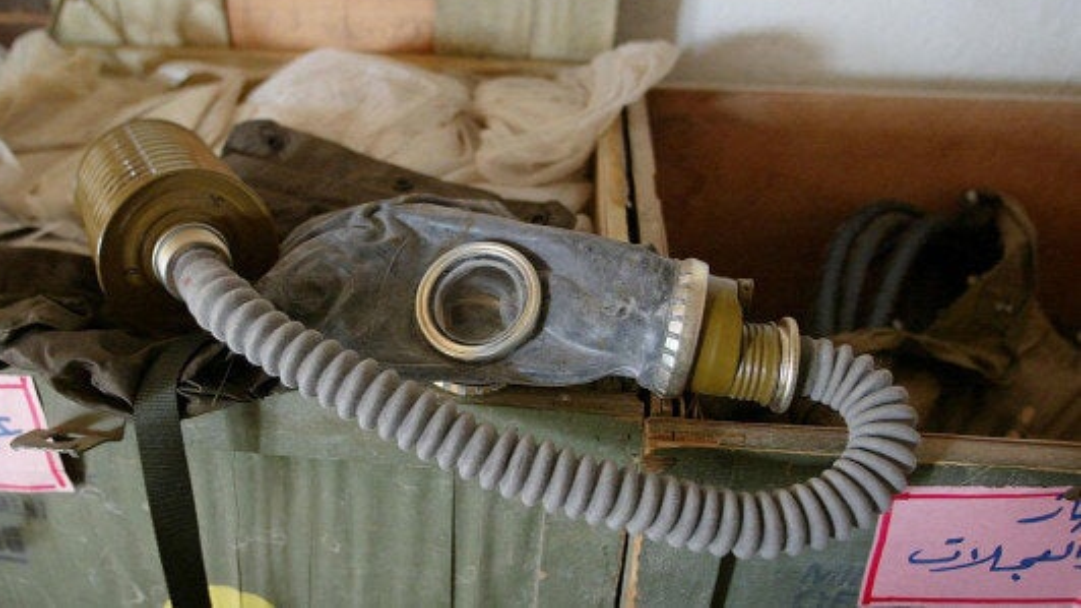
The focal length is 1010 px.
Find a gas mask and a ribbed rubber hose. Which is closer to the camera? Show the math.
Gas mask: at (484, 334), depth ≈ 60.6 cm
Ribbed rubber hose: at (565, 470), depth ≈ 53.0 cm
Depths: 53.0 < 60.6
Closer: ribbed rubber hose
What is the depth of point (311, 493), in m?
0.69
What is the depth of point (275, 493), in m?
0.70
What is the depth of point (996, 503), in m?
0.60
